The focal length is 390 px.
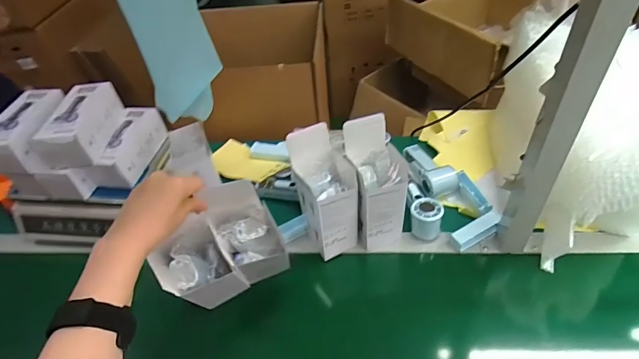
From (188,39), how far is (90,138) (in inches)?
18.82

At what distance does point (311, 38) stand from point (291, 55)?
0.08 m

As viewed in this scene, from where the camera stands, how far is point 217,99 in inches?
35.50

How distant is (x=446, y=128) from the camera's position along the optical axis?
2.972ft

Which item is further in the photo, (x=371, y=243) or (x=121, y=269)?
(x=371, y=243)

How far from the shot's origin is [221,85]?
2.908 ft

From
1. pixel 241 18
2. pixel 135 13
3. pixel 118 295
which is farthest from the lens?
pixel 241 18

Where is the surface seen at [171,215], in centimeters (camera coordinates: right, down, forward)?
(-15.2, 3.7, 39.6)

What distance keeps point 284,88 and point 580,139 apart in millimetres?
603

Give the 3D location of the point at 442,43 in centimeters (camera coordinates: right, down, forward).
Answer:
(40.5, -44.7, 126.7)

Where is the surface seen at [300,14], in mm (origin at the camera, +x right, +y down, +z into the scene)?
(-57, -490, 1146)

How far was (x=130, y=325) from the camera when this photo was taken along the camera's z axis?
0.34 meters

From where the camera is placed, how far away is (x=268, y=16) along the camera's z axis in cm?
114.2

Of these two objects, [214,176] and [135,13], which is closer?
[135,13]

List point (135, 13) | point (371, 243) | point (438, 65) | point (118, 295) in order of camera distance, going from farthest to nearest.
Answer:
1. point (438, 65)
2. point (371, 243)
3. point (118, 295)
4. point (135, 13)

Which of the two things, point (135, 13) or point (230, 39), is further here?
point (230, 39)

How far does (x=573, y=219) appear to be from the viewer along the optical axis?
590mm

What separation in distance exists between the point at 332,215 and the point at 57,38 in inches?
52.07

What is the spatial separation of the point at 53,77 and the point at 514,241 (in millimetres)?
1586

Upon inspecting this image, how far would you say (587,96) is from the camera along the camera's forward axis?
1.509ft

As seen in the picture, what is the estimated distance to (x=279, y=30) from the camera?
1.17 metres

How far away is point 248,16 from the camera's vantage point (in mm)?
1128

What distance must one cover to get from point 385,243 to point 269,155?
0.36 m
